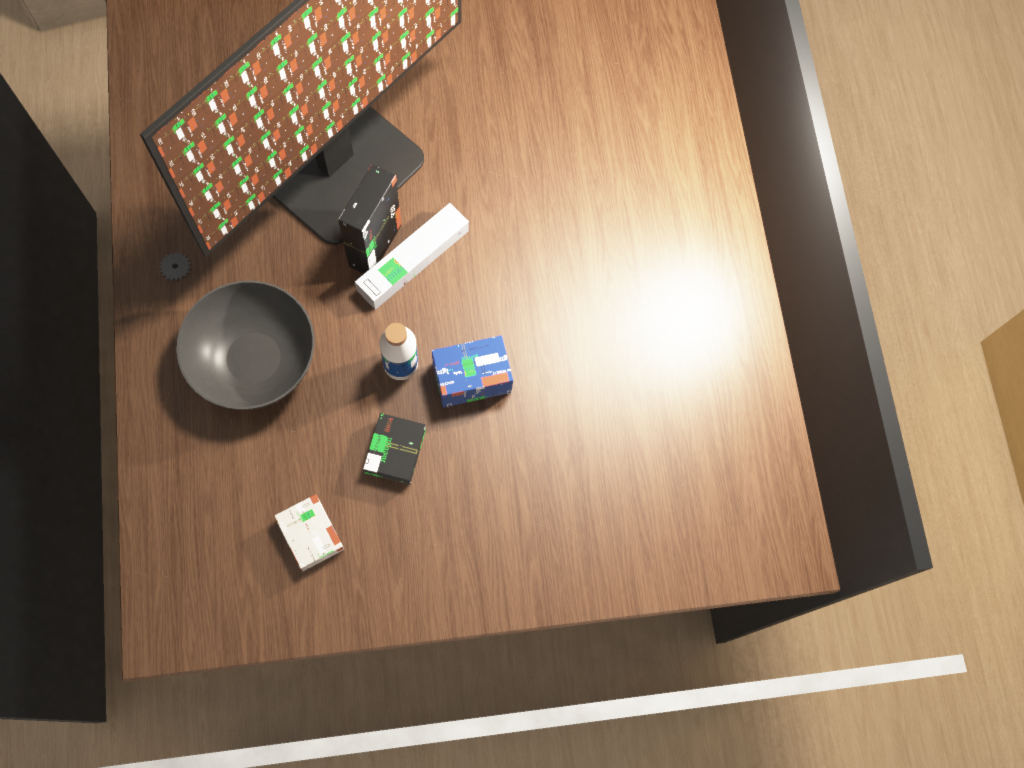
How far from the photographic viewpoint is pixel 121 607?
1.57m

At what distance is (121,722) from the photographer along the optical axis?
2302 millimetres

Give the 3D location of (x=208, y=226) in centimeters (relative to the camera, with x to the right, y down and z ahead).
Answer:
(-41.8, -21.7, 154.8)

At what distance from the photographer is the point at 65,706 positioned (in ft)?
6.79

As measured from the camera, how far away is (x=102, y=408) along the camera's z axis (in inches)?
98.36

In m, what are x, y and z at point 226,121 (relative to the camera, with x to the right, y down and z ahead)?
(-0.356, -0.327, 1.401)

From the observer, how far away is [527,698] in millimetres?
2353

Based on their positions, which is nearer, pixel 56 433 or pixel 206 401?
pixel 206 401

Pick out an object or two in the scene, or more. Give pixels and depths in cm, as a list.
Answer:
- gear (173, 262): 171.8 cm

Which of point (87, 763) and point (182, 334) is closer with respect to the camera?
point (182, 334)

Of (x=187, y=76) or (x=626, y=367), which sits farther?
(x=187, y=76)

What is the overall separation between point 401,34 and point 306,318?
431mm

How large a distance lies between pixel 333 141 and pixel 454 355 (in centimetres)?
37.9

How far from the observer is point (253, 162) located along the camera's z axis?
152.6cm

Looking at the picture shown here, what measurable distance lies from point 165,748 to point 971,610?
1.74m

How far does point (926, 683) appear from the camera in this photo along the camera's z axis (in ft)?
7.88

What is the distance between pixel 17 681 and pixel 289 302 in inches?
31.62

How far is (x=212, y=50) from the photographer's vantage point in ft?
6.05
